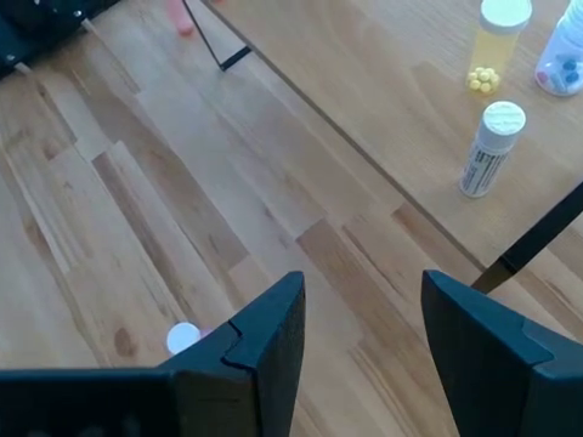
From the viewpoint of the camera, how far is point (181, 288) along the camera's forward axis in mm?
416

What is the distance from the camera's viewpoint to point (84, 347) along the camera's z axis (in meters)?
0.417

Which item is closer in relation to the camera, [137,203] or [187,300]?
[187,300]

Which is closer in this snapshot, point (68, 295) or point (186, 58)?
point (68, 295)

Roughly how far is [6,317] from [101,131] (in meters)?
0.235

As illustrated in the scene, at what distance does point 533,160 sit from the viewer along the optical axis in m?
0.229

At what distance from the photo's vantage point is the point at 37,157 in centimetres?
52.6

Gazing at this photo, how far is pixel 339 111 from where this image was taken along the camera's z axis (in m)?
0.273

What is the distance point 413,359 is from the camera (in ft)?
1.123

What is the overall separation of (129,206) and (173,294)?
4.80 inches

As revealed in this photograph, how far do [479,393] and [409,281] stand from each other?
1.009 feet

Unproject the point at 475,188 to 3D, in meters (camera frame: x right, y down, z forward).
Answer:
(0.107, -0.017, 0.218)

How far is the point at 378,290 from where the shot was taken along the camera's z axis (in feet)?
1.217

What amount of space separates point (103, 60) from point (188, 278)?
1.148ft

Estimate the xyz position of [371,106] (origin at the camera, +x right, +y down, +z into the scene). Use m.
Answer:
(0.056, -0.078, 0.269)

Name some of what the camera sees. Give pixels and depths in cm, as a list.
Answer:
- yellow bottle [501,44]: 21.2 cm

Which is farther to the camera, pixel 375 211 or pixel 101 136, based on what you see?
pixel 101 136

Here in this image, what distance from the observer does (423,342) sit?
345 mm
